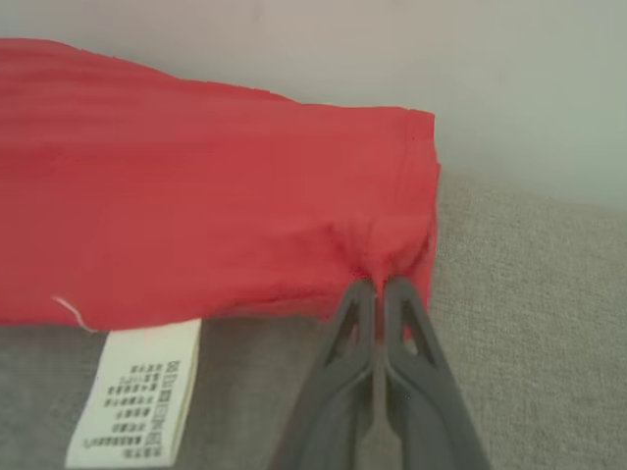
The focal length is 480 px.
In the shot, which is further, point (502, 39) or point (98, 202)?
point (502, 39)

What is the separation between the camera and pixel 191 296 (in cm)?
16.2

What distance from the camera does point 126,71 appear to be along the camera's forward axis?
0.889 feet

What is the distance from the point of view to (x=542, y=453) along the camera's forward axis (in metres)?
0.135

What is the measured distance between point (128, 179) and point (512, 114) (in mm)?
280

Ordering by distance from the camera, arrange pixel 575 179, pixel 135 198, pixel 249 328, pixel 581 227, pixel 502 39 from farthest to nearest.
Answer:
pixel 575 179 > pixel 502 39 > pixel 581 227 > pixel 135 198 > pixel 249 328

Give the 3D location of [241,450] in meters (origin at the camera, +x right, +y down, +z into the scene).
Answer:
(-0.021, 0.062, 0.137)

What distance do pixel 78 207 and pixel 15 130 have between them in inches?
2.65

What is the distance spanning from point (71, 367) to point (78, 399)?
0.013 m

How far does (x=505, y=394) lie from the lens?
0.151 meters

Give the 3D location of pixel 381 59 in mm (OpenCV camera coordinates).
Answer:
(52, -132, 369)

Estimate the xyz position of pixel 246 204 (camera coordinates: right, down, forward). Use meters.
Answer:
(-0.024, -0.011, 0.189)

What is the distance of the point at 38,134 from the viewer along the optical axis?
0.234 meters

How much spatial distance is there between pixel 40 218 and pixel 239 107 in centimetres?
9.3

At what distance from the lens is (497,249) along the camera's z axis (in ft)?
0.681

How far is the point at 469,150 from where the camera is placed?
0.389 meters

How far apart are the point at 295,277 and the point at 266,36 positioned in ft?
0.921

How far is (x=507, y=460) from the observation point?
13.4 cm

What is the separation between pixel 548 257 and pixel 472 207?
4.6 cm

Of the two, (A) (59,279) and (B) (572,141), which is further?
(B) (572,141)

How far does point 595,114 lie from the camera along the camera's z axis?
0.336 m

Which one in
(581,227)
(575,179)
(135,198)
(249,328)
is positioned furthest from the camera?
(575,179)

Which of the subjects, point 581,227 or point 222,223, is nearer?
point 222,223
